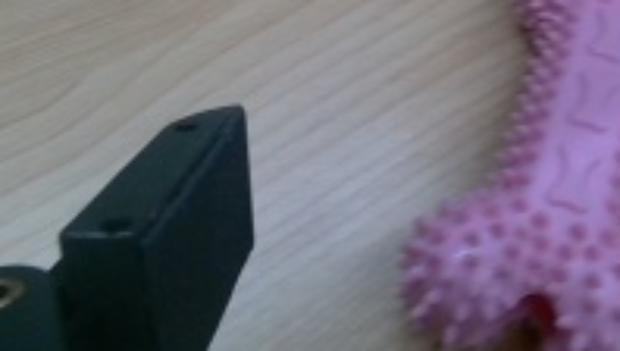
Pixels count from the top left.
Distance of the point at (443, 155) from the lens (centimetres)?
17.1cm
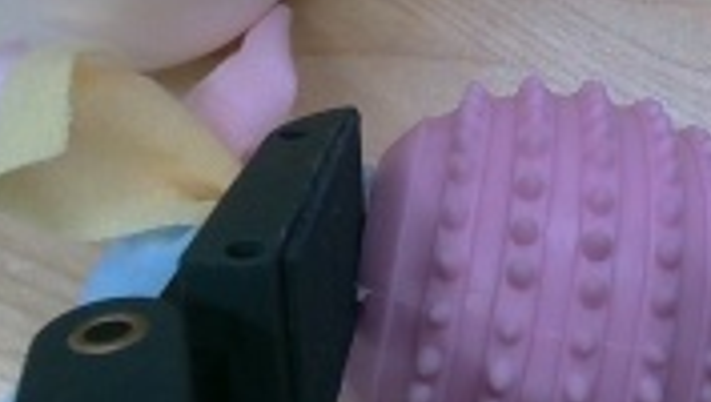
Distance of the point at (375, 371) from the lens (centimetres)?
9.7cm
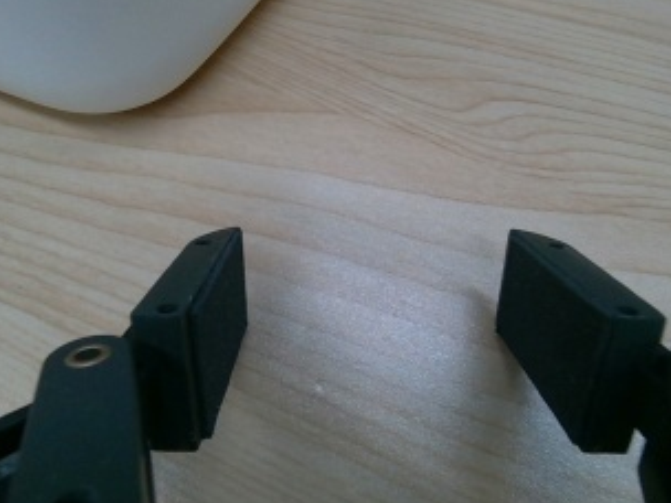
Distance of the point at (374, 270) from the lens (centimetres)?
11.5cm
